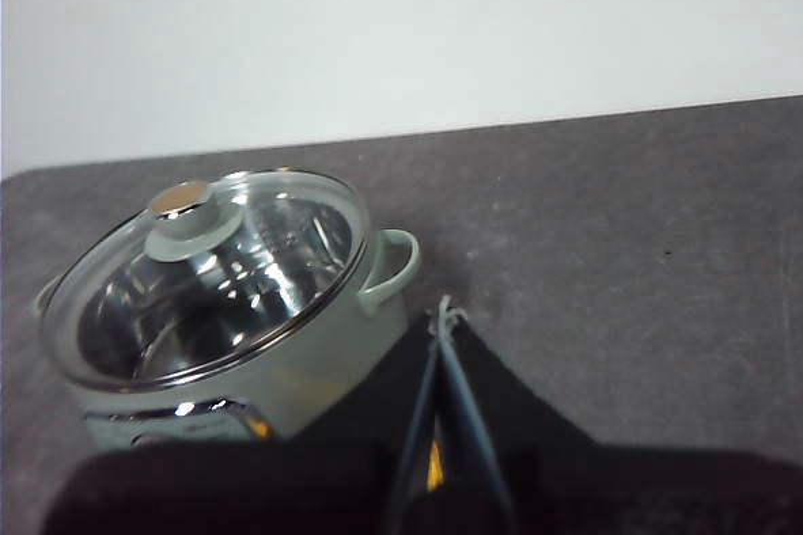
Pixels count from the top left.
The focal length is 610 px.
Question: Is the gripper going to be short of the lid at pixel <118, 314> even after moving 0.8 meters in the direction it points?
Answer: Nope

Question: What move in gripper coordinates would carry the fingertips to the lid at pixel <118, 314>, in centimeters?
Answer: Left: 25.3 centimeters, then down: 17.8 centimeters, then forward: 31.0 centimeters

